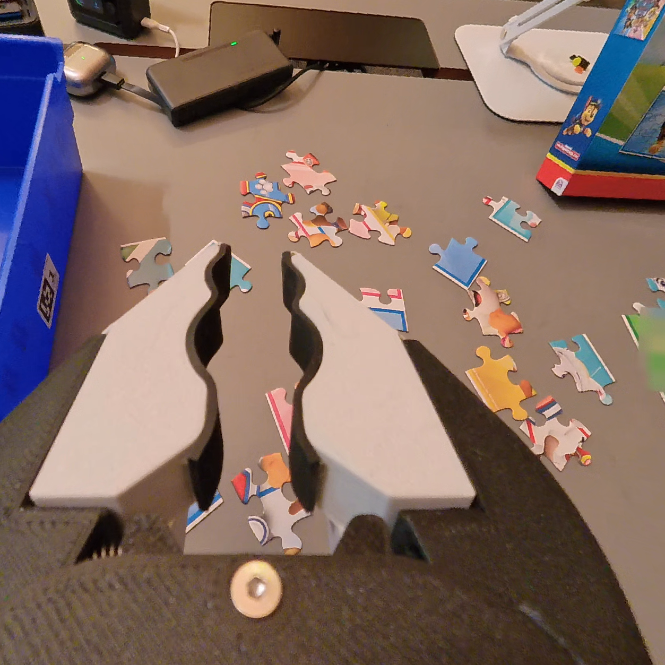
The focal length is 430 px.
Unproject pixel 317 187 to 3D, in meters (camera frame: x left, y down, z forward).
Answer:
(0.017, -0.129, 0.365)

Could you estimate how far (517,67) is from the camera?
50.1cm

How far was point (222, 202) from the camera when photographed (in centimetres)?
33.5

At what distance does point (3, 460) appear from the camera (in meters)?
0.063

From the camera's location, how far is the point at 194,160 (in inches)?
13.63

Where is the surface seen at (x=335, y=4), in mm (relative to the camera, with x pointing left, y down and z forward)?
(0, -400, 493)

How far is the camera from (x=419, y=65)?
18.63 inches

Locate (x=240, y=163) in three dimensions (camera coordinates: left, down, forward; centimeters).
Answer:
(8.4, -15.0, 35.6)

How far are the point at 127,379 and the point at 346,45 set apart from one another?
1.667 feet

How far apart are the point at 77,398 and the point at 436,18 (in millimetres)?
623

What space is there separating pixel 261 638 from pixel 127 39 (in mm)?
524

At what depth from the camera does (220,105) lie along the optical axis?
36.7 centimetres

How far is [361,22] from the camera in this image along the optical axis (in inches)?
19.14

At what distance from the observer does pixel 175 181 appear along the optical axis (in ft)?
1.093

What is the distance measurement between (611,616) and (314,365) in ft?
0.188

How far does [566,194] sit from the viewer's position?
1.326 feet
